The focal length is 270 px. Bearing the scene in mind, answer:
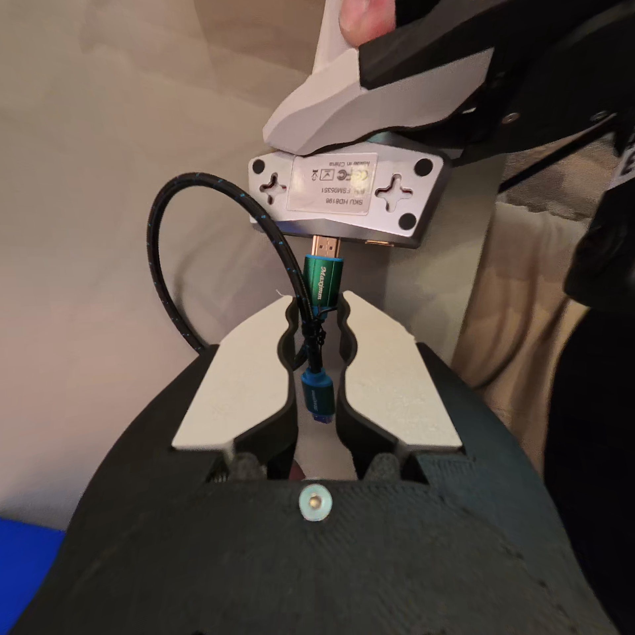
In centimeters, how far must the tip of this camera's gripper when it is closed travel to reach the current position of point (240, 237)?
10.4

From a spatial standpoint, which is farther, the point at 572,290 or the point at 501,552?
the point at 572,290

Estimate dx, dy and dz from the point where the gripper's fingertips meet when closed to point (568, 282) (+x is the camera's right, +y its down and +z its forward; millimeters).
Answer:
(108, -5, -28)

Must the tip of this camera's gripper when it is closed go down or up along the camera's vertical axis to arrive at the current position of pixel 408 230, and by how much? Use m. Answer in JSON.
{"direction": "up", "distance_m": 0.028}

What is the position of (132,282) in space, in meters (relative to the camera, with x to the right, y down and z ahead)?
(-0.140, -0.026, 0.201)

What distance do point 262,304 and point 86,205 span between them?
0.484ft

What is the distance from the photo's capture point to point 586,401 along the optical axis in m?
0.209

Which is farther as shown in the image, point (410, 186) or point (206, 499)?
point (410, 186)

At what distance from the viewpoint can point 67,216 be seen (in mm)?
197

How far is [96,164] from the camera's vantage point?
0.650 ft

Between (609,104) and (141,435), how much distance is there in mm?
197

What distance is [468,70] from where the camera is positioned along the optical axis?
0.086 m

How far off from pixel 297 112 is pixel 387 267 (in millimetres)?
136

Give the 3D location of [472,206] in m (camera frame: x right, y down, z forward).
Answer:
(0.132, -0.095, 0.228)

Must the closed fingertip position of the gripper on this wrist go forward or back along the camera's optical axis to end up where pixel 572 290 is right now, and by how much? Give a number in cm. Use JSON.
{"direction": "back", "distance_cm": 3.1}

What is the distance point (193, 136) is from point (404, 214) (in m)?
0.186

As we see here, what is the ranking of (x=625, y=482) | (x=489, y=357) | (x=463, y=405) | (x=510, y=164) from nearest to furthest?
(x=463, y=405), (x=625, y=482), (x=489, y=357), (x=510, y=164)

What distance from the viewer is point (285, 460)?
0.212 m

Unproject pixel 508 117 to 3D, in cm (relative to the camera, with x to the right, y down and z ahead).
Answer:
(7.7, -8.1, 10.7)

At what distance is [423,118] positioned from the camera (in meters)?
0.107

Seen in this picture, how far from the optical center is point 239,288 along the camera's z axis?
8.25 inches

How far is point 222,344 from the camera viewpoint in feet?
0.305

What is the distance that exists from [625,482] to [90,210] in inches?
16.59

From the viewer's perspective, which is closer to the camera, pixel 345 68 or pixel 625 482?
pixel 345 68

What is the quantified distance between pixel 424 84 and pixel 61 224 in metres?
0.249

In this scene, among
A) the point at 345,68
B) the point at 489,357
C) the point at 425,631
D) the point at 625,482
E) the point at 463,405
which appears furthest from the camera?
the point at 489,357

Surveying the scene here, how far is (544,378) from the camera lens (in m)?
0.234
